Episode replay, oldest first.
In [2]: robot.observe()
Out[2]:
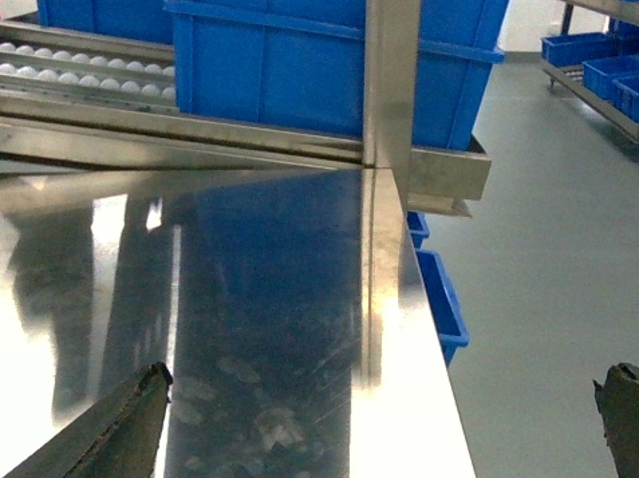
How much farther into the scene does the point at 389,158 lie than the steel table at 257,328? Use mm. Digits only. 304
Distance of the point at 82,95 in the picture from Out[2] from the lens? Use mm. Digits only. 932
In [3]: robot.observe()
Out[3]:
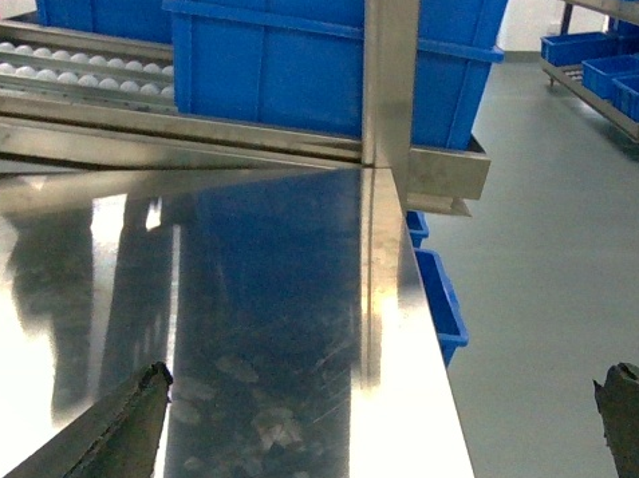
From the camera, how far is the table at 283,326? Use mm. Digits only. 448
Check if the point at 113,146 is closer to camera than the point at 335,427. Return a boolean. False
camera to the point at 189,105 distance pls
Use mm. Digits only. 828
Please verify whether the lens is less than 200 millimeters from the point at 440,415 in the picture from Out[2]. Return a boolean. False
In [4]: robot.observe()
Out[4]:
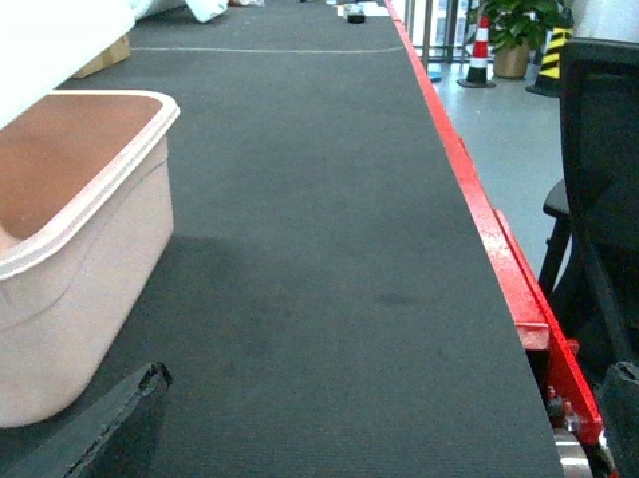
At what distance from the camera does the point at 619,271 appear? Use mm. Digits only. 874
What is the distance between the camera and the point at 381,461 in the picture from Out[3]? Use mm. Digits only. 324
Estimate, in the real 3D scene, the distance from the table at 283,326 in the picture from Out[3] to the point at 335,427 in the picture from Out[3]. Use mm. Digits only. 119
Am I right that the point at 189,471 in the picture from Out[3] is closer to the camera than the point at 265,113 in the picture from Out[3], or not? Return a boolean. True
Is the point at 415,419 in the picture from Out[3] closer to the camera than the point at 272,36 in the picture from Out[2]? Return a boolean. True
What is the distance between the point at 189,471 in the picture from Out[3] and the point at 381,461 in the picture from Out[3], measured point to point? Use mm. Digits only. 116
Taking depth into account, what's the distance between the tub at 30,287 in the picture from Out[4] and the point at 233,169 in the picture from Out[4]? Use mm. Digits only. 489
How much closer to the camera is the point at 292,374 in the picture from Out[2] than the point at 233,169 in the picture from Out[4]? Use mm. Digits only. 371
